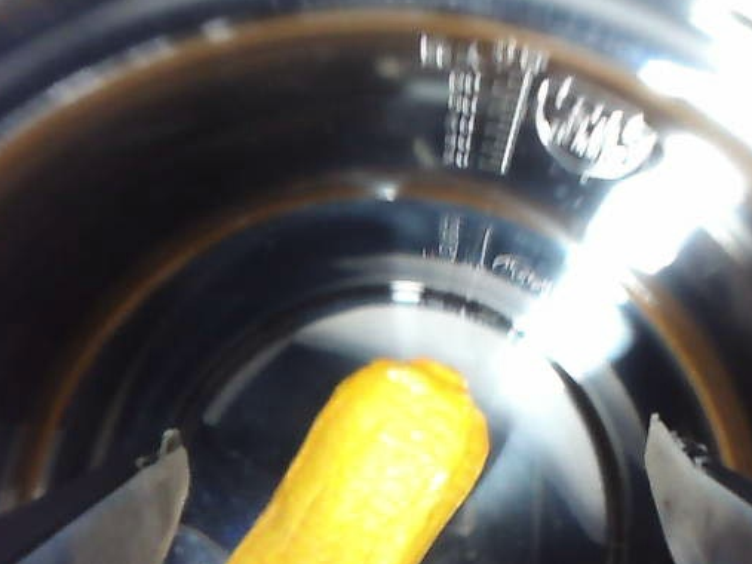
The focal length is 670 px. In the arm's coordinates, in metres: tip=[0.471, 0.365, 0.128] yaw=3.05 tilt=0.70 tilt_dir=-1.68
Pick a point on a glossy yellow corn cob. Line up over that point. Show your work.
Glossy yellow corn cob: pixel (344, 538)
Spot straight below the gripper: (420, 459)
Gap right in the image ≈ -0.017 m
Gap up in the image ≈ -0.017 m
Image right, in the arm's axes = (cos(yaw), sin(yaw)) = (cos(3.05), sin(3.05)) = (-0.996, 0.091)
Image up, in the arm's axes = (-sin(yaw), cos(yaw)) = (-0.091, -0.996)
Move = gap right * image right + gap up * image up = -0.017 * (-0.996, 0.091) + (-0.017) * (-0.091, -0.996) = (0.018, 0.015) m
Goal = tip + move = (0.471, 0.365) + (0.018, 0.015) = (0.489, 0.380) m
Length of the move = sqrt(0.018^2 + 0.015^2) = 0.023 m
Lined up to begin with (within 0.02 m)? 0.023 >= 0.02, so no
